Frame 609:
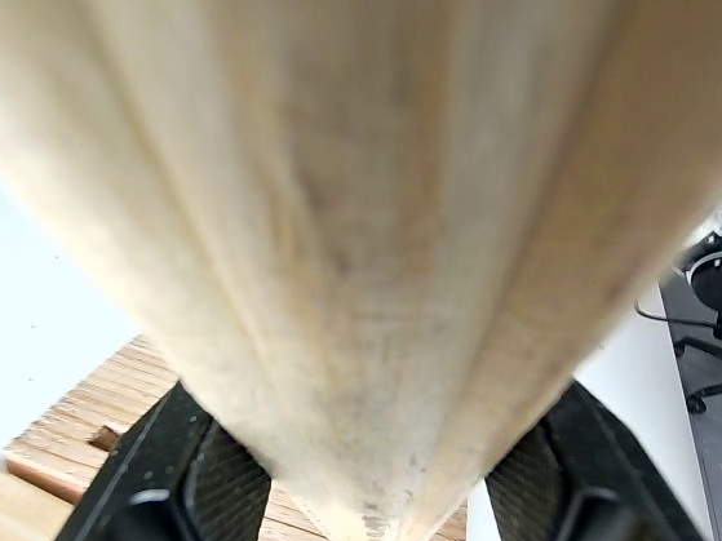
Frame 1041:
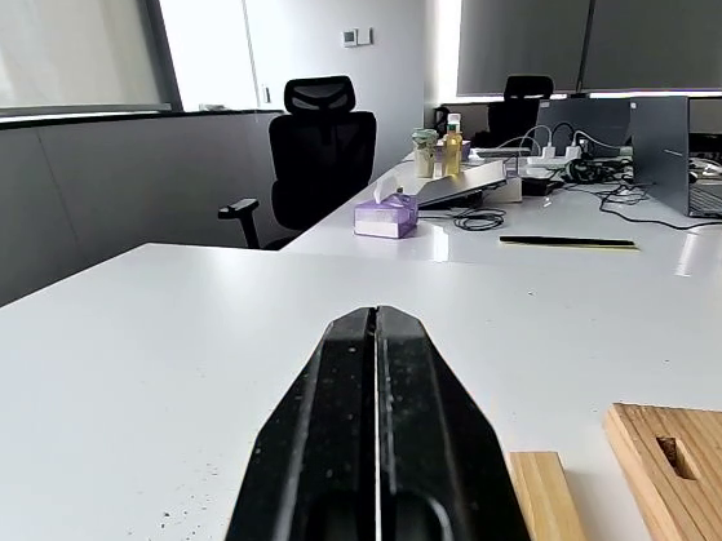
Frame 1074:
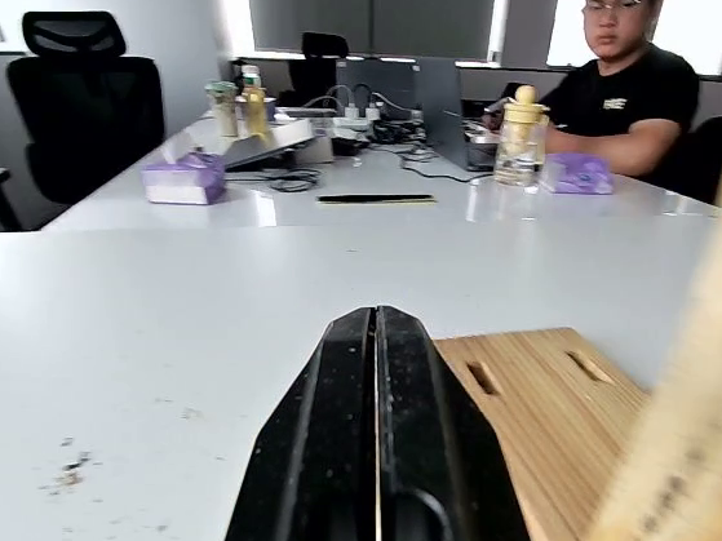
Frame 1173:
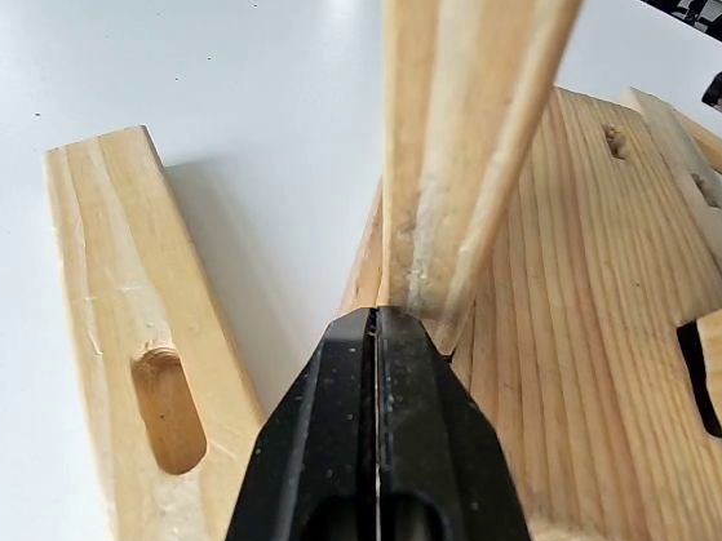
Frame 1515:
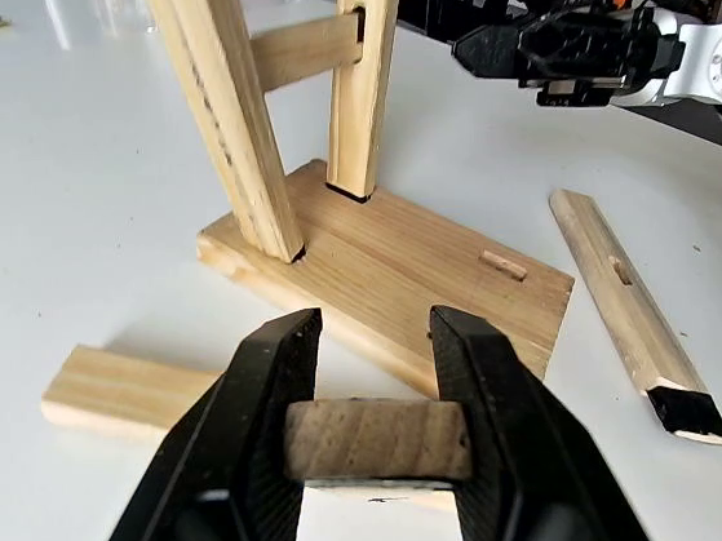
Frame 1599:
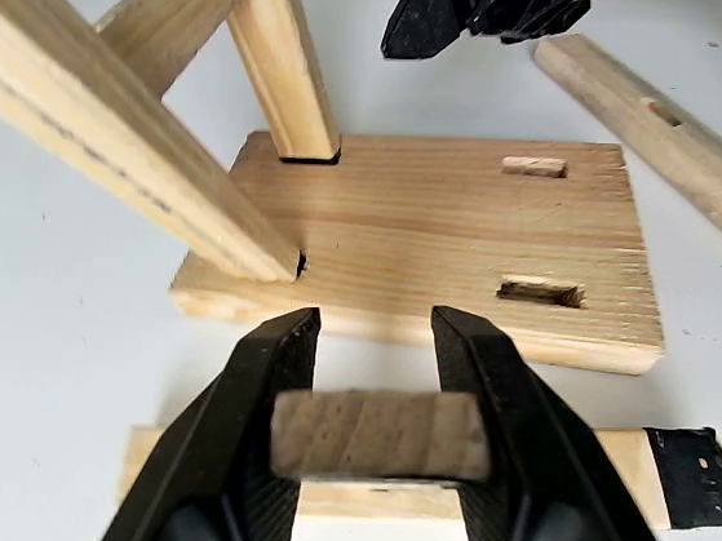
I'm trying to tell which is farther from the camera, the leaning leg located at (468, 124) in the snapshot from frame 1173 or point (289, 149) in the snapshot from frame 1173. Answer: point (289, 149) in the snapshot from frame 1173
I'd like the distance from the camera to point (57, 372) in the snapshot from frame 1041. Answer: approx. 38.6 cm
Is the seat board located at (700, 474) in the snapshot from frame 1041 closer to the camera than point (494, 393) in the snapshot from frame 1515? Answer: nope
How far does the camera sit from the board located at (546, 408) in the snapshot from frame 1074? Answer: approx. 25.8 cm
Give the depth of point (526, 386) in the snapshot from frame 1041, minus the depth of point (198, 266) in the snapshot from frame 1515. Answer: 7.0 cm
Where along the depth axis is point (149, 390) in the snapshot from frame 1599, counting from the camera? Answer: approx. 18.6 cm
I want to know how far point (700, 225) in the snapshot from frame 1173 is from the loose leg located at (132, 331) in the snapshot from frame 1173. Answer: approx. 21.4 cm
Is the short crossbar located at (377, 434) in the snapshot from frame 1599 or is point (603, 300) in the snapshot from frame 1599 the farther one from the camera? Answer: point (603, 300) in the snapshot from frame 1599
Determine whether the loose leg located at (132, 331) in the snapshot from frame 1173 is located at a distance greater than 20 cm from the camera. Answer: nope
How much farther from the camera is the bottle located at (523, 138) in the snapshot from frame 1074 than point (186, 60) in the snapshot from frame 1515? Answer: 65.7 cm
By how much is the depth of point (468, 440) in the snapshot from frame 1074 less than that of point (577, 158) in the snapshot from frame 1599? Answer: 16.3 cm
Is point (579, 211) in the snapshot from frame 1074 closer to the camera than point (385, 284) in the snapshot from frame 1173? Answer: nope
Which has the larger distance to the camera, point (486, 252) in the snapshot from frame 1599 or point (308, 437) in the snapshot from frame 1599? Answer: point (486, 252) in the snapshot from frame 1599
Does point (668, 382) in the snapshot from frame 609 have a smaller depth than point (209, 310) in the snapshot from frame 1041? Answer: yep
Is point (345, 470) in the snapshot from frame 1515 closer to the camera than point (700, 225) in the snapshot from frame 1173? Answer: yep
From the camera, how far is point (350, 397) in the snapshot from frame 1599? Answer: approx. 6.4 cm
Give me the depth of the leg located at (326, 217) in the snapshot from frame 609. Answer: approx. 3.6 cm
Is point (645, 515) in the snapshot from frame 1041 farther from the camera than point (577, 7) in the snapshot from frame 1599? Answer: yep
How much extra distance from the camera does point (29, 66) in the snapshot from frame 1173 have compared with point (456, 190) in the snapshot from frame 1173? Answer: approx. 12.2 cm
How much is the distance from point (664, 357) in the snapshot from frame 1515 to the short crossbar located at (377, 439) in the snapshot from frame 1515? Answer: approx. 27.1 cm
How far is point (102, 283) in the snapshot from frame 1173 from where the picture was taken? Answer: approx. 10.7 cm
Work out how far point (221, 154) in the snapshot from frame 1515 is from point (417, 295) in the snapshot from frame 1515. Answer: approx. 14.0 cm
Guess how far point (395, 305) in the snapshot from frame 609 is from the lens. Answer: approx. 4.2 cm
